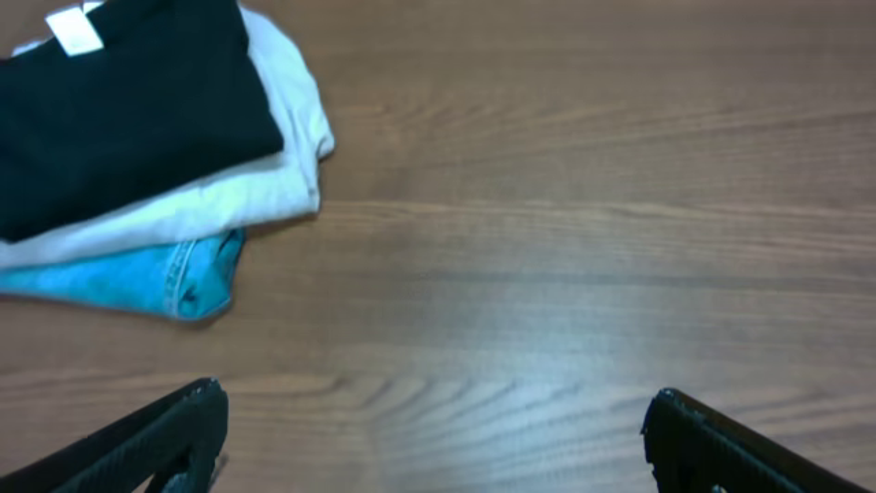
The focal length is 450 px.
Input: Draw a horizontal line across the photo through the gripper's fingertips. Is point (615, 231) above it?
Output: Yes.
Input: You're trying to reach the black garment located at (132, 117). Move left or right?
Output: Left.
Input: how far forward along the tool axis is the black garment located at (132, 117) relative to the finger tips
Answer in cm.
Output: Approx. 26.6 cm.
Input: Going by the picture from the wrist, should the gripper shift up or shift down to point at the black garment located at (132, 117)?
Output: Up.
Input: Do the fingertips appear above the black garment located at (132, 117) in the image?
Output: No.
